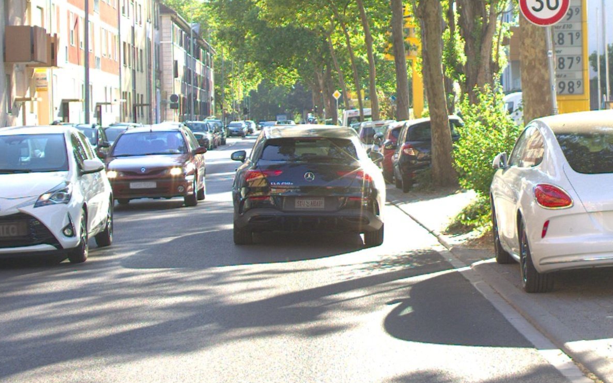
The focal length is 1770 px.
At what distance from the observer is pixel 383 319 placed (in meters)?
14.1

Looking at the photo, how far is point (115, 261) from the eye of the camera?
19754 millimetres

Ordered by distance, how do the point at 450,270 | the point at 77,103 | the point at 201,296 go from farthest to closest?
the point at 77,103, the point at 450,270, the point at 201,296

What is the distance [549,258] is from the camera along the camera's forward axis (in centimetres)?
1456

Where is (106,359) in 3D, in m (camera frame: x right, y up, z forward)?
(-1.34, -1.12, 11.89)

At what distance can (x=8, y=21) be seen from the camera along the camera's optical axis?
54.5m

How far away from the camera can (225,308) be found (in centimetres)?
1480

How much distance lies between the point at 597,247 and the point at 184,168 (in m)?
17.9

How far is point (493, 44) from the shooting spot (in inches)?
2529

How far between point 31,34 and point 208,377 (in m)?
46.1

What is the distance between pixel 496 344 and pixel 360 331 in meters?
1.21

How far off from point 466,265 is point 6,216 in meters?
4.98

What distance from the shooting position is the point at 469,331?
13.2 m

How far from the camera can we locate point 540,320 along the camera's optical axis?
548 inches

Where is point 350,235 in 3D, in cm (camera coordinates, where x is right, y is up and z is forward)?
(50, -50, 2011)

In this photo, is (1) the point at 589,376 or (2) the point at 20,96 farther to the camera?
(2) the point at 20,96

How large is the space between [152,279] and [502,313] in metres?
4.26

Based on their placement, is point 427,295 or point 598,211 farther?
point 427,295

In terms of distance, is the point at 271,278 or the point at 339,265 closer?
the point at 271,278

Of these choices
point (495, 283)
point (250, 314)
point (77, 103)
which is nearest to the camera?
point (250, 314)

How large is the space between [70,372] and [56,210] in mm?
7802

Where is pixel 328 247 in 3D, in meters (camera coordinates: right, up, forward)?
(0.28, -0.68, 21.90)

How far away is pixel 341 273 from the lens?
59.5 feet
